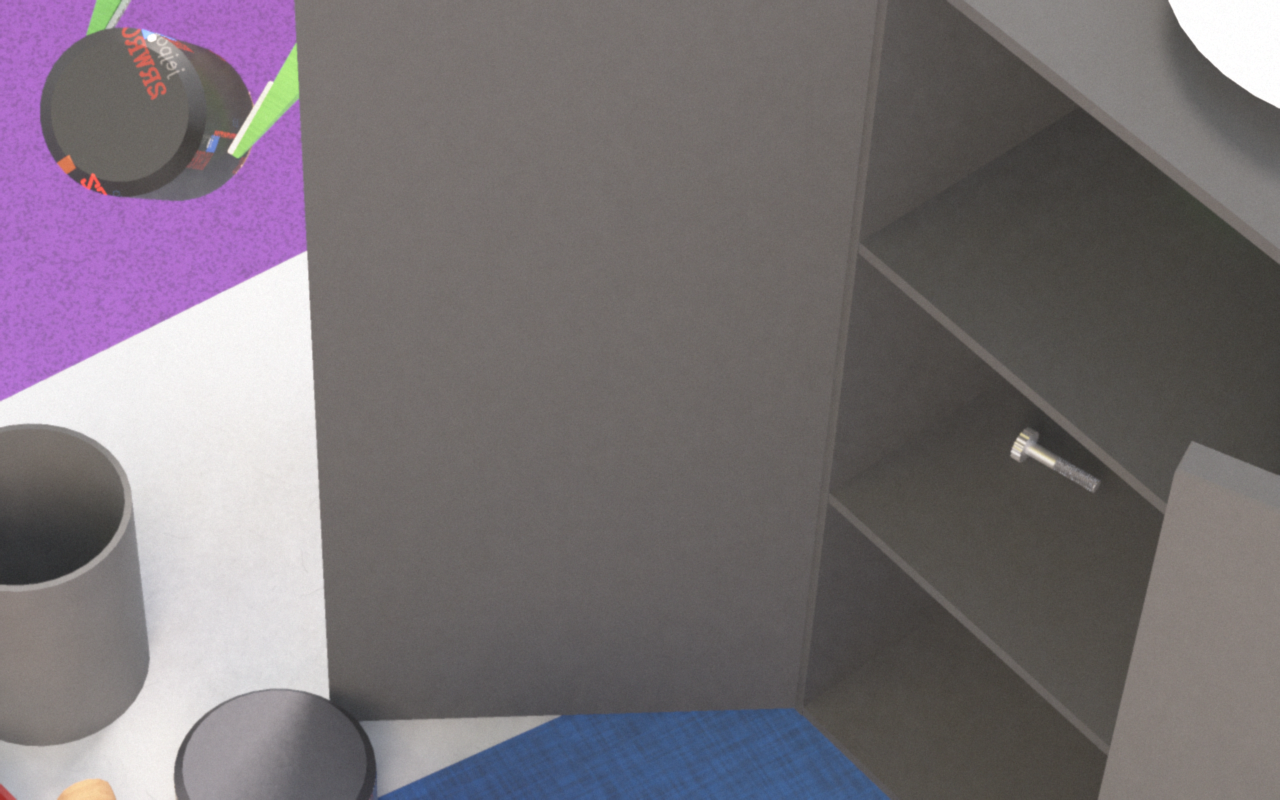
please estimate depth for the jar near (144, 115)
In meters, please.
About 1.4 metres
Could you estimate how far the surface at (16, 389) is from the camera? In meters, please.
About 2.8 metres
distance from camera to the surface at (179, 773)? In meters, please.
About 1.5 metres
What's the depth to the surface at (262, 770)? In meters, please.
About 1.5 metres
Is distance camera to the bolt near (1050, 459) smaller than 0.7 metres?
No
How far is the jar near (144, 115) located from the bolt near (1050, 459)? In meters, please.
About 0.4 metres
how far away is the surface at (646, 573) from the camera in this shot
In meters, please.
About 1.5 metres
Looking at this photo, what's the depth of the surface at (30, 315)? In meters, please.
About 2.9 metres
